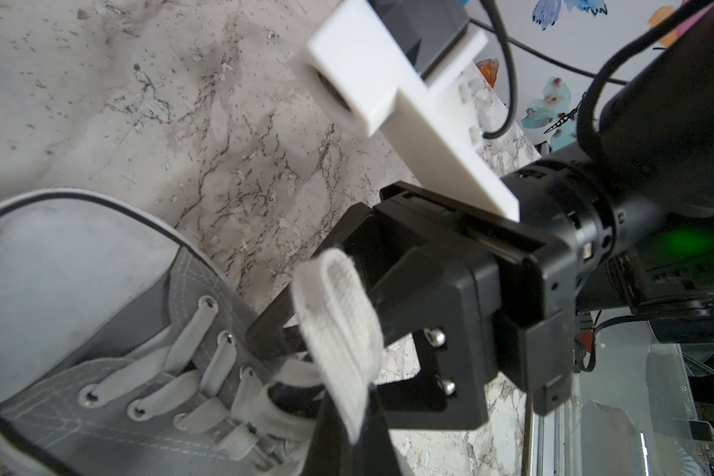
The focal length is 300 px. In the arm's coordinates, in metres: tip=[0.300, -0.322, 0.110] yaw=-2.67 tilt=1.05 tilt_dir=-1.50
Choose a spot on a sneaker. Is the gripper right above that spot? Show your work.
Sneaker: pixel (89, 323)
Where the gripper would land: (249, 391)
Gap right in the picture ≈ -0.074 m
Gap up in the picture ≈ 0.022 m
Picture right, in the arm's axes = (cos(yaw), sin(yaw)) = (cos(-2.67), sin(-2.67)) = (-0.891, -0.454)
Picture up, in the arm's axes = (-sin(yaw), cos(yaw)) = (0.454, -0.891)
Move = gap right * picture right + gap up * picture up = -0.074 * (-0.891, -0.454) + 0.022 * (0.454, -0.891) = (0.076, 0.014) m
Target = tip + move = (0.300, -0.322) + (0.076, 0.014) = (0.376, -0.308) m
Distance to move = sqrt(0.076^2 + 0.014^2) = 0.077 m
Lined up (within 0.02 m)? 0.077 >= 0.02, so no
